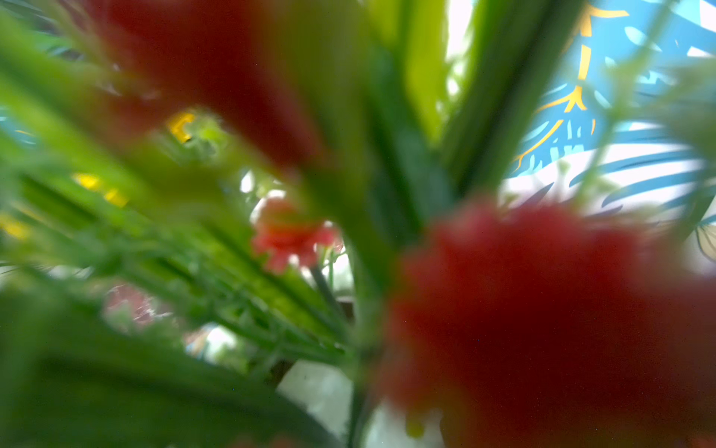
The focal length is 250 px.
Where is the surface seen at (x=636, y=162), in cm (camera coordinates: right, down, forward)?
(42.8, -8.3, 37.7)

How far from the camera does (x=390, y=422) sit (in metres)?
0.07

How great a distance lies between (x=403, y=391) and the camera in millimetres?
75

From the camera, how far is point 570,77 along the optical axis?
33.3 centimetres

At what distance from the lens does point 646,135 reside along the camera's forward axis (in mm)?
346

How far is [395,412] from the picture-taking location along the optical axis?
0.07 m

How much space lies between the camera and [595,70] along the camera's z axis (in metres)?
0.32

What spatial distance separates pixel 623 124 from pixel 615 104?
3.5 centimetres

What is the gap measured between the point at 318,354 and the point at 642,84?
1.547ft

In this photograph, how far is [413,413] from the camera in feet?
0.24

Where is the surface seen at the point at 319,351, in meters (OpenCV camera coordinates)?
(-0.016, 0.061, 0.126)

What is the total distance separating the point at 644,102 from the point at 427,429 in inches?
18.79

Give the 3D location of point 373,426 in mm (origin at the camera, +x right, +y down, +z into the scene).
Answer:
(7, 65, 86)

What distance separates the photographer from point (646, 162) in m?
0.37

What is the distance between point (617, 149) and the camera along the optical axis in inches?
14.74

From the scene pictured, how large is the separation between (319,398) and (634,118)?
50.6 centimetres
